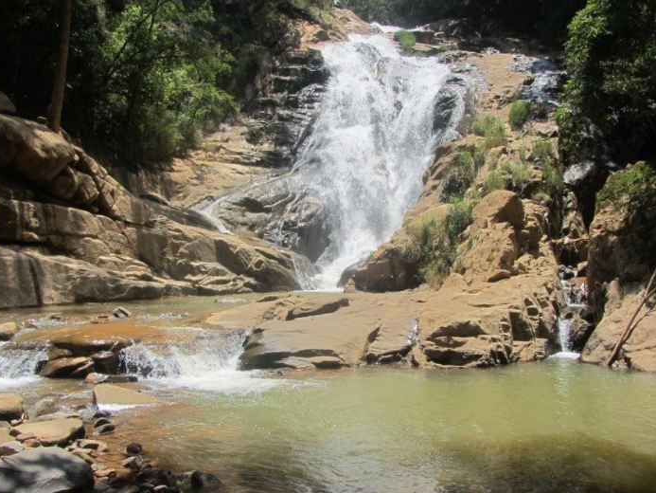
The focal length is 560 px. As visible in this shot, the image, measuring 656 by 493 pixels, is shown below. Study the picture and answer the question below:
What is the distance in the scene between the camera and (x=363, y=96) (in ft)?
97.0

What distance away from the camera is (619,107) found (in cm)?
1381

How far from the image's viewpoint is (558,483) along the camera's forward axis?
14.6ft

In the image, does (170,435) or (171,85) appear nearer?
(170,435)

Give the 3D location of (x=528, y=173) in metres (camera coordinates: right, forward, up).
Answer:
(5.17, 14.31, 1.87)

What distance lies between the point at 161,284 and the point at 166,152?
9.45 m

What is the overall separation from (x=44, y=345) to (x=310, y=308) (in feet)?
15.5

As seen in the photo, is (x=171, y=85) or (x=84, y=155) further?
(x=171, y=85)

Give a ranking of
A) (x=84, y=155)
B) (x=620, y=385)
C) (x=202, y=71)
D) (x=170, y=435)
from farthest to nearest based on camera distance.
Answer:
(x=202, y=71), (x=84, y=155), (x=620, y=385), (x=170, y=435)

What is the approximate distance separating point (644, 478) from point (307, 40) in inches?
1377

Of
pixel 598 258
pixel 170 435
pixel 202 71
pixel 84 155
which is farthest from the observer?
pixel 202 71

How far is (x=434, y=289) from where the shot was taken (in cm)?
1276

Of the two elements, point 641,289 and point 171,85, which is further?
point 171,85

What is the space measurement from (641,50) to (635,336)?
657 centimetres

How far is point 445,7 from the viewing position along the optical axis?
41.0m

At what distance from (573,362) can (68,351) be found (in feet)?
26.5

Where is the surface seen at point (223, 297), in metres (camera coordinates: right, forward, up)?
(-2.94, 16.01, -1.43)

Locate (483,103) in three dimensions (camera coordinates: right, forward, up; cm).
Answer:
(701, 2514, 643)

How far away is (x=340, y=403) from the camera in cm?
696

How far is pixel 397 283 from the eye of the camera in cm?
1418

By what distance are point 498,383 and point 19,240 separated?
1109 centimetres

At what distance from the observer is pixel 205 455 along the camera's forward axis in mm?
5134

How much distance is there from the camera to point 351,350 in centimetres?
944
